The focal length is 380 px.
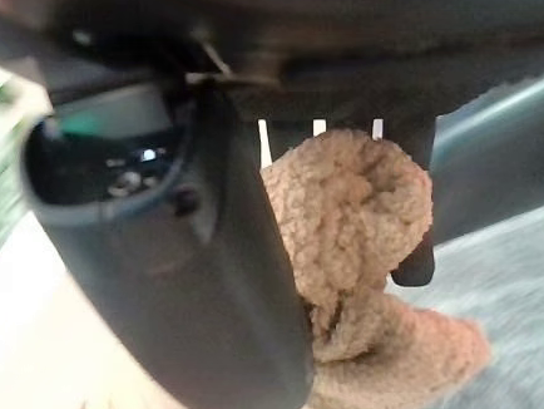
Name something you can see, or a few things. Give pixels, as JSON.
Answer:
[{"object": "cloth", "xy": [351, 237]}]

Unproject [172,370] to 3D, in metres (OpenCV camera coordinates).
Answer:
(-0.018, 0.031, 0.071)

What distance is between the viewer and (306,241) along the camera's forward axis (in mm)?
82

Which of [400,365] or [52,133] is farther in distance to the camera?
[400,365]

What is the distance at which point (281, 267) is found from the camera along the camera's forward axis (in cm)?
7.0

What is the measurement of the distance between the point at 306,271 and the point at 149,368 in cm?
3.5

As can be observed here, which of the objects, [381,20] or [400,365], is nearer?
[381,20]

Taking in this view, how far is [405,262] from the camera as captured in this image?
10.7 cm

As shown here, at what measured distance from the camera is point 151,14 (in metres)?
0.052

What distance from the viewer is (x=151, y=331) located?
65 millimetres

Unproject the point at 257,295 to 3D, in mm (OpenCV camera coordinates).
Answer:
(-2, 16, 67)

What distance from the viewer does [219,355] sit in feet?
0.231

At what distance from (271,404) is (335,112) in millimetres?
63

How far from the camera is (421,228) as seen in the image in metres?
0.086

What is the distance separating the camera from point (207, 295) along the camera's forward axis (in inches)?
2.48

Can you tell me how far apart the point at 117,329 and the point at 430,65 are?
0.216 ft
